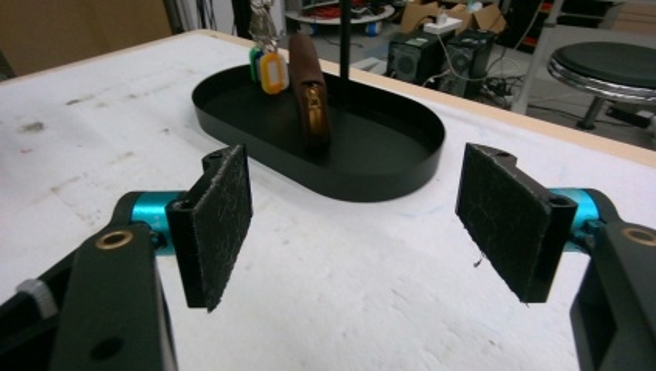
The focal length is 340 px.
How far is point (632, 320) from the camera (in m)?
0.055
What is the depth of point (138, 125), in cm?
38.5
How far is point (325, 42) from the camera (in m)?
2.708
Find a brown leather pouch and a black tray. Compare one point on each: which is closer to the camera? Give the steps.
Brown leather pouch: at (307, 74), depth ≈ 28.6 cm
Black tray: at (376, 164), depth ≈ 32.0 cm
Depths: 28.6 < 32.0
Answer: brown leather pouch
